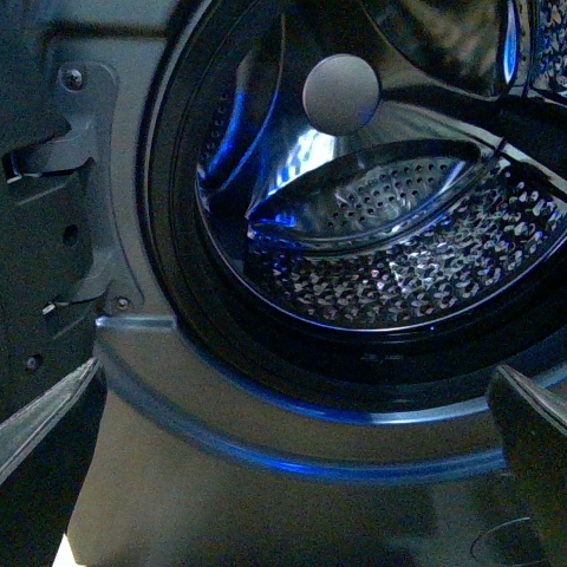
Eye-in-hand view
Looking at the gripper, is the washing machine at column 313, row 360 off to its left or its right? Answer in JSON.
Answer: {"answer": "right"}
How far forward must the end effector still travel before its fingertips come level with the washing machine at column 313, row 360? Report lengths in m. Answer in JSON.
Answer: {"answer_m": 0.249}
